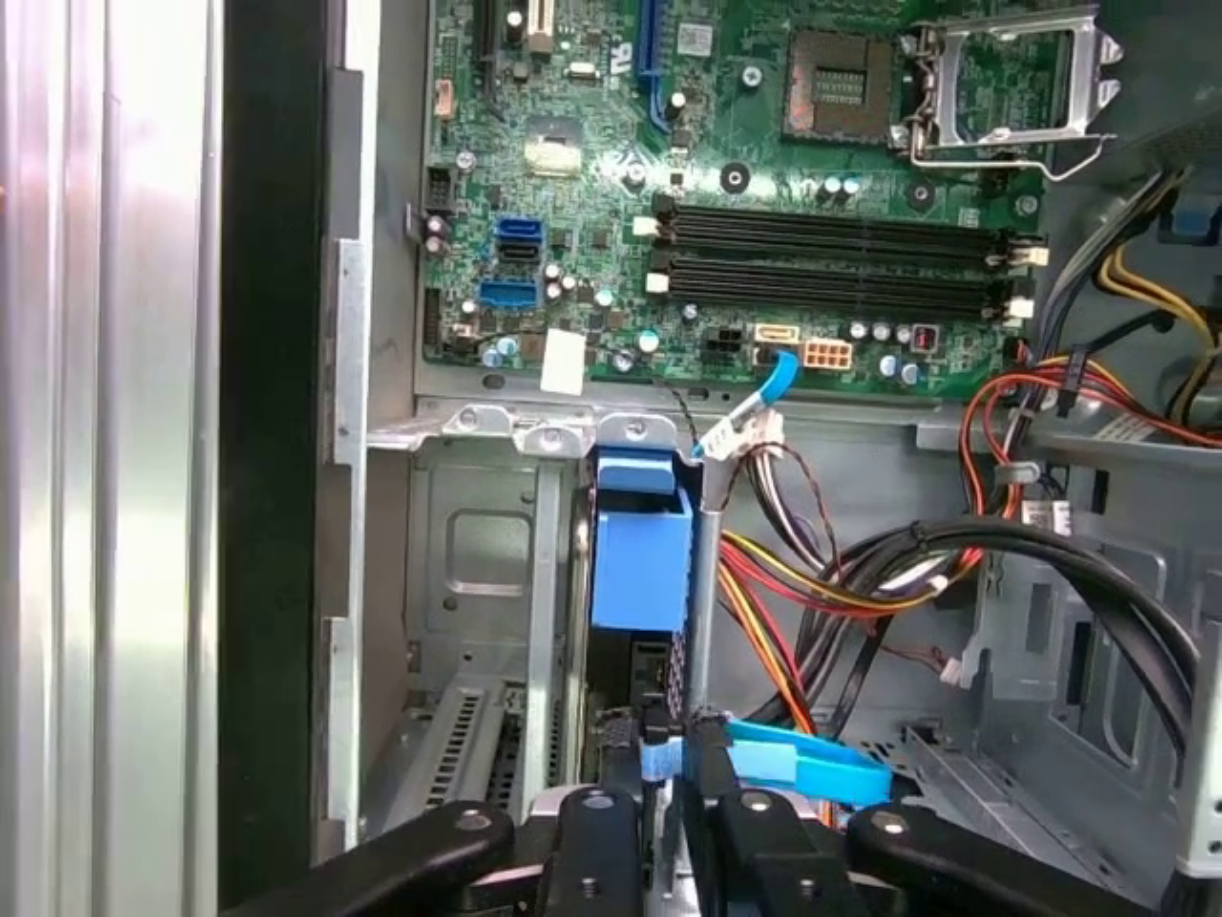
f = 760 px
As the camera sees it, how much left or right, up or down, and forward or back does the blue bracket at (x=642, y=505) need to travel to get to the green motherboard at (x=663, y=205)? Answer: Right 1.3 cm; up 10.9 cm; forward 11.9 cm.
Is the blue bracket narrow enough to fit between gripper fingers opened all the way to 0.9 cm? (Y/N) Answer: N.
